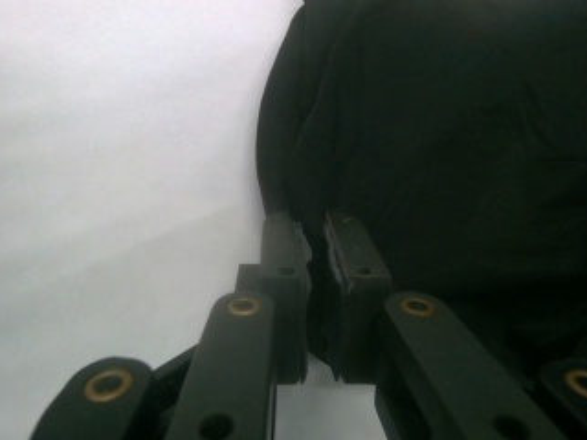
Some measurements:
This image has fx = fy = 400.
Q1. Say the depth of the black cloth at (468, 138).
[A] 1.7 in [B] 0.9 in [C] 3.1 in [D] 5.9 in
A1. [D]

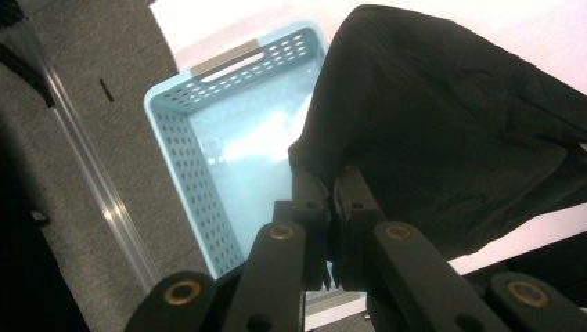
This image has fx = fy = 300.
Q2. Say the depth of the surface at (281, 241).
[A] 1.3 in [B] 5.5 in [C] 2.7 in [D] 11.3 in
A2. [C]

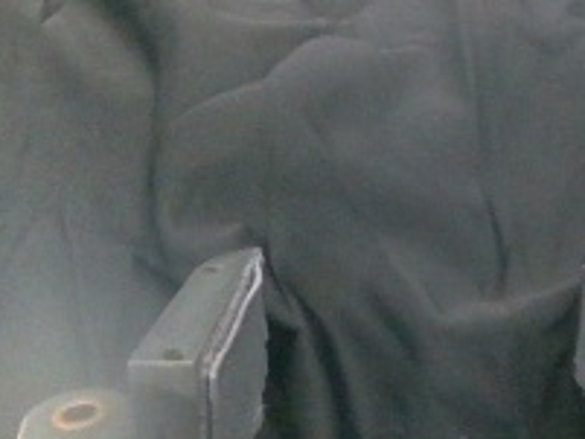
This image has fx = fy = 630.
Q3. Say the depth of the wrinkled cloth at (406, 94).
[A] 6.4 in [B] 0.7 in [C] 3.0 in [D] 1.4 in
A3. [A]

